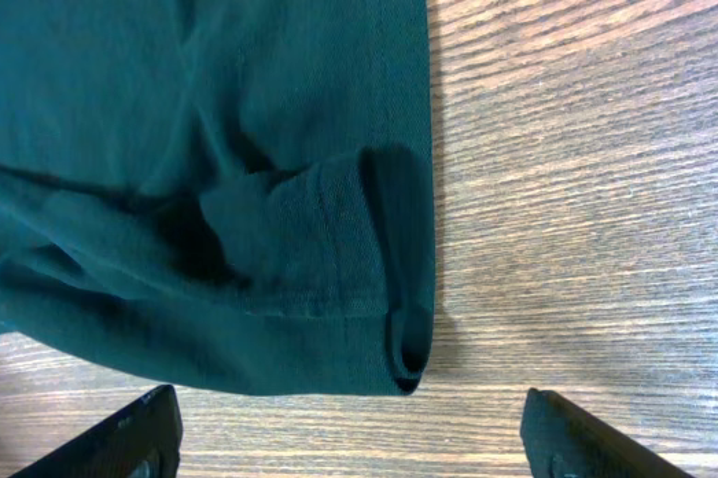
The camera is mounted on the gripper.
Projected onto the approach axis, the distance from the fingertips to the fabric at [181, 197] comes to 0.098 m.
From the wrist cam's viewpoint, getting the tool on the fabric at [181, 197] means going up.
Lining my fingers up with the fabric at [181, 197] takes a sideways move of 0.073 m left.
